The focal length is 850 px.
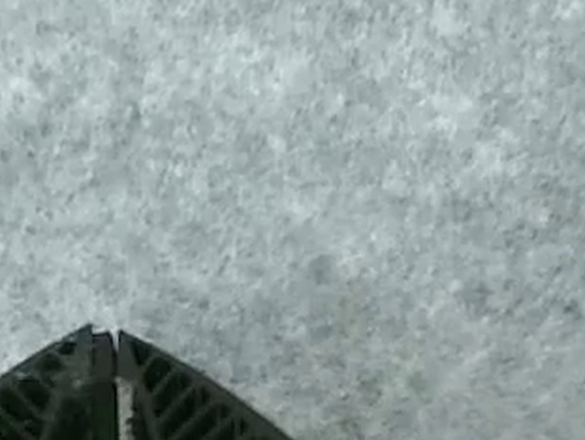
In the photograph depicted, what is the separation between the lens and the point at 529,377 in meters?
0.144

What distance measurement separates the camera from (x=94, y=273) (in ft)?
0.420

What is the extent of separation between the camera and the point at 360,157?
0.437 ft

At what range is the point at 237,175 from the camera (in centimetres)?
13.0

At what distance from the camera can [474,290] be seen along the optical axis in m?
0.140

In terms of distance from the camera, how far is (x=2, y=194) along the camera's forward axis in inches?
4.87

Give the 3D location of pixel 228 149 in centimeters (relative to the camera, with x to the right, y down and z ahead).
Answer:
(-1.0, -1.1, 12.9)

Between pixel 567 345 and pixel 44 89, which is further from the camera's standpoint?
pixel 567 345

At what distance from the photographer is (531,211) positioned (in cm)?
14.0

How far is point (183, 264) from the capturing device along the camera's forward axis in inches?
5.13

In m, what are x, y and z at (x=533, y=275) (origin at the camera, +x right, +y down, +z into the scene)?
(0.037, 0.009, 0.141)

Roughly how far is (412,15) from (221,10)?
0.094 ft

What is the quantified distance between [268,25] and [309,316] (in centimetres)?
4.5

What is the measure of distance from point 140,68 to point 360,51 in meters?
0.033

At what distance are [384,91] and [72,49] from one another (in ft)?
0.155

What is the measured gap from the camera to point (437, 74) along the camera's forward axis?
0.439ft

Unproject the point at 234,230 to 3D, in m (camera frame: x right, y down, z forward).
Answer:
(-0.009, 0.002, 0.131)

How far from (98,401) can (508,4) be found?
0.276 ft

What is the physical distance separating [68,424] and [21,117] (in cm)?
4.5
